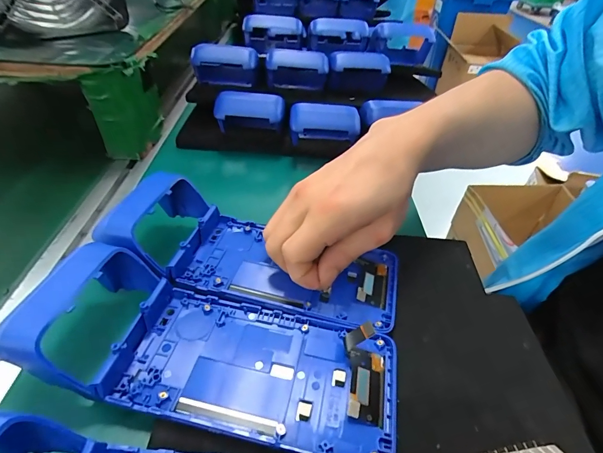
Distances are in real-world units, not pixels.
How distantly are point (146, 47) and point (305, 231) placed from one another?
32.4cm

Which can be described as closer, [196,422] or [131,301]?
[196,422]

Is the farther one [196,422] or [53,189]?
[53,189]

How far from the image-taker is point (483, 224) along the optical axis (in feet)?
3.37

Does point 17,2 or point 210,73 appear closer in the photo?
point 17,2

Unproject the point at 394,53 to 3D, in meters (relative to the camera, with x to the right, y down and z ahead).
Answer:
(0.138, -0.257, 0.520)

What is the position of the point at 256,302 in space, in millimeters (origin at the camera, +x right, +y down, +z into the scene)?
(-32, 54, 250)

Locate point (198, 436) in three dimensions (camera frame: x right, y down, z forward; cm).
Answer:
(-5.6, 11.4, 19.0)

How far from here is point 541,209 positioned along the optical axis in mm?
1208

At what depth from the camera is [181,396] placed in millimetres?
203

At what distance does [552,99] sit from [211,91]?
0.39 meters

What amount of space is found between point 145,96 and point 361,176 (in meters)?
0.30

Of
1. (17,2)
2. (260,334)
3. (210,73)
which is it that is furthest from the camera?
(210,73)

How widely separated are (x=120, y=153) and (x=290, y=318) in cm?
29.3

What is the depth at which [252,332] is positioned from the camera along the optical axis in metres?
0.23

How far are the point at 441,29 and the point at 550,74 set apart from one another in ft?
8.11

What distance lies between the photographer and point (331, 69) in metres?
0.45

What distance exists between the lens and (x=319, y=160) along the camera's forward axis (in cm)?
44.0

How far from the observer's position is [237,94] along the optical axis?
412 mm

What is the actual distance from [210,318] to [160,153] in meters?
0.26

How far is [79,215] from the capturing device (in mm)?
329

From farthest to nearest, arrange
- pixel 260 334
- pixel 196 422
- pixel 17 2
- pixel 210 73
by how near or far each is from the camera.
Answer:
pixel 210 73, pixel 17 2, pixel 260 334, pixel 196 422

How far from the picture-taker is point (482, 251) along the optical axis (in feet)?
3.54
